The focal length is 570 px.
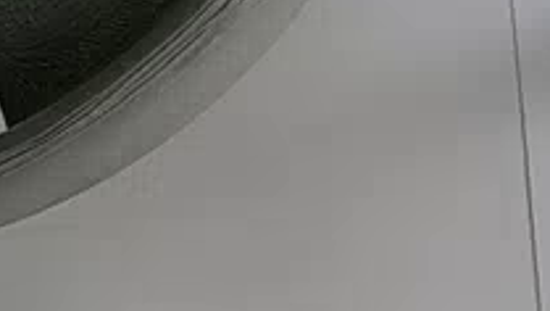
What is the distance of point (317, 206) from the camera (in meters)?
0.40

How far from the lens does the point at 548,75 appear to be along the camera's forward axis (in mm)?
414

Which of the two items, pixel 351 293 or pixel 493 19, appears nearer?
pixel 351 293

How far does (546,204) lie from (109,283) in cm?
29.6

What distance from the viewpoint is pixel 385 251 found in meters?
0.39

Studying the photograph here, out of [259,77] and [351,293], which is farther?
[259,77]

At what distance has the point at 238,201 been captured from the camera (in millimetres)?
401

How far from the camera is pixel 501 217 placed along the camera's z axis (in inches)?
15.54

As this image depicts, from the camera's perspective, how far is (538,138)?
1.329 ft

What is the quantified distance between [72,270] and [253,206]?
0.14m

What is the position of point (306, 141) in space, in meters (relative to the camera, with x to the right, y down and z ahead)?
(0.020, -0.009, 0.409)

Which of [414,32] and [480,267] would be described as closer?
[480,267]

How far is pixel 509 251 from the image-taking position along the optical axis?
0.39 metres

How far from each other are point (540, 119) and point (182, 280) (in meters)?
0.26

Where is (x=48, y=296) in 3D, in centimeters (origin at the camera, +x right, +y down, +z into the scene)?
(-16.6, 10.3, 38.9)

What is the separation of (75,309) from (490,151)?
30.5cm

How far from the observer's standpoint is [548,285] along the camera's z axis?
385 millimetres

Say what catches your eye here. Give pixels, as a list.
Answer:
- gray spoked wheel (117,122)
